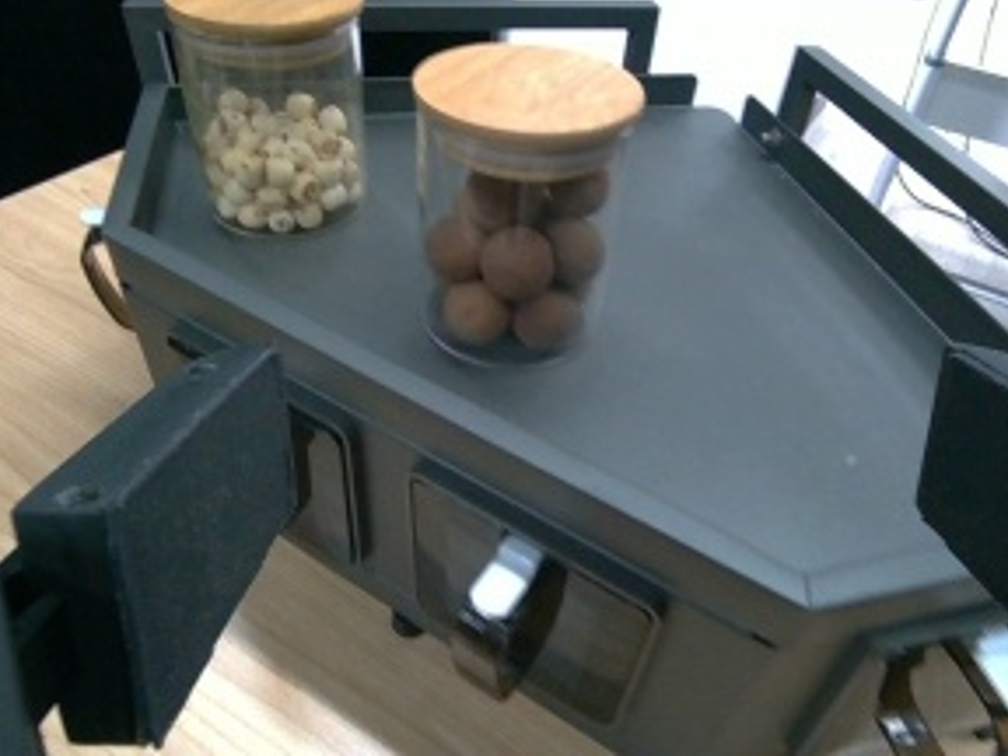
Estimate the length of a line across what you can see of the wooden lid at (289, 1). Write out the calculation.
Physical size ~ 6.0 cm
Edge pixels: (166, 1), (362, 1)
Apparent size = 362 - 166 = 196 px
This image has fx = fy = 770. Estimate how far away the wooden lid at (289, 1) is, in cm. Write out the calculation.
Distance = focal length * physical size / apparent size = 770 * 6.0 / 196 = 23.6 cm
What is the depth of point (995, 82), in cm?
165.9
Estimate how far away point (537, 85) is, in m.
0.208
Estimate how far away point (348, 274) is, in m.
0.271
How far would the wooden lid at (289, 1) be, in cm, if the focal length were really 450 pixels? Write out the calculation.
Distance = focal length * physical size / apparent size = 450 * 6.0 / 196 = 13.8 cm
